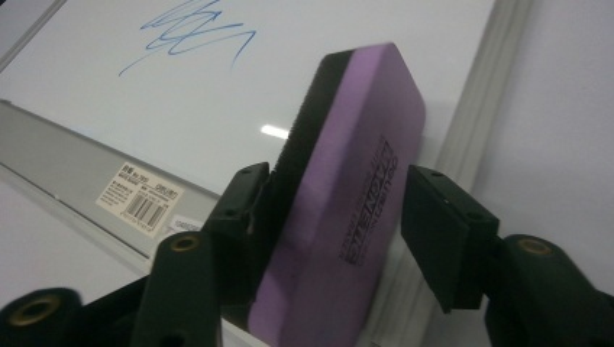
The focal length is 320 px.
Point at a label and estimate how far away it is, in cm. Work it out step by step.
Location: (139, 197)
Opposite edges: (125, 220), (153, 174)
Span in the image = √((153 - 125)² + (220 - 174)²) = 54 px
Real span ≈ 3.0 cm
Depth = focal length × real span / span in the image = 320 × 3.0 / 54 = 17.8 cm
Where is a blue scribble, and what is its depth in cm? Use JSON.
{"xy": [193, 32], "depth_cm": 25.0}
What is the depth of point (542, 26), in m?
0.170
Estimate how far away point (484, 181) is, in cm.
14.6
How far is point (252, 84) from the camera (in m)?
0.209
